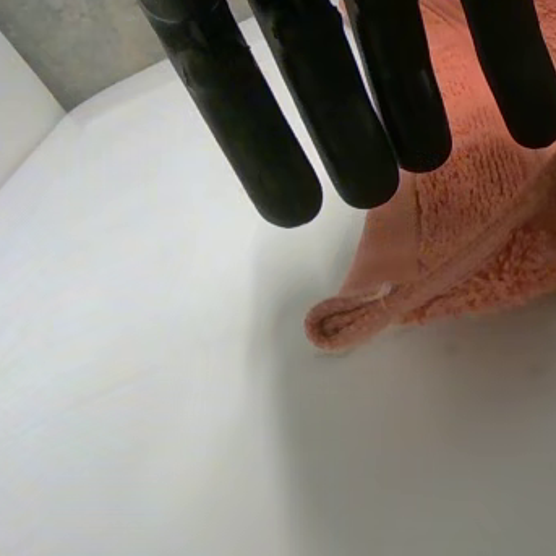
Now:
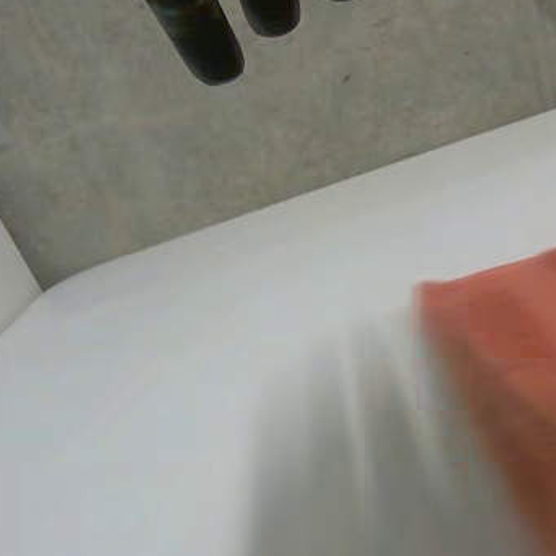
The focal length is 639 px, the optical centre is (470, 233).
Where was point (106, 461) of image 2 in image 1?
[150, 214]
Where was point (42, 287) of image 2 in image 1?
[66, 108]
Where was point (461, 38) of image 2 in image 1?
out of view
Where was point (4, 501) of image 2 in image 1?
[64, 257]
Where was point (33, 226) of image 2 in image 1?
[42, 46]
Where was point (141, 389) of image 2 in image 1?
[174, 161]
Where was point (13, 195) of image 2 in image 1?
[14, 14]
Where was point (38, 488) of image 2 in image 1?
[92, 243]
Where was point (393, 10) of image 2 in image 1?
out of view
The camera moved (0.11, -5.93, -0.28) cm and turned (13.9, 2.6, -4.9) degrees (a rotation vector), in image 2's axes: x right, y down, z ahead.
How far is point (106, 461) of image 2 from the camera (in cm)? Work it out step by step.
Match in image 1: (150, 214)
Lens distortion: small
Corrected for the turn = (150, 214) rotated by (-13.9, -2.6, 4.9) degrees = (103, 342)
Disparity in y = 342 - 461 = -119 px
Pixels from centre = 342 - 233 = 109 px
Depth = (focal length * move down - pixels from centre * move ahead) / disparity = (639 * (-5.93) - 109 * (-0.28)) / (-119) = (-3789.27 - (-30.52)) / (-119) = -3758.75 / (-119) = 31.6 cm
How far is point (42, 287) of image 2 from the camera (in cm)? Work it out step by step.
Match in image 1: (66, 108)
Lens distortion: small
Corrected for the turn = (66, 108) rotated by (-13.9, -2.6, 4.9) degrees = (40, 228)
Disparity in y = 228 - 287 = -59 px
Pixels from centre = 228 - 233 = -5 px
Depth = (focal length * move down - pixels from centre * move ahead) / disparity = (639 * (-5.93) - (-5) * (-0.28)) / (-59) = (-3789.27 - 1.4) / (-59) = -3790.67 / (-59) = 64.2 cm
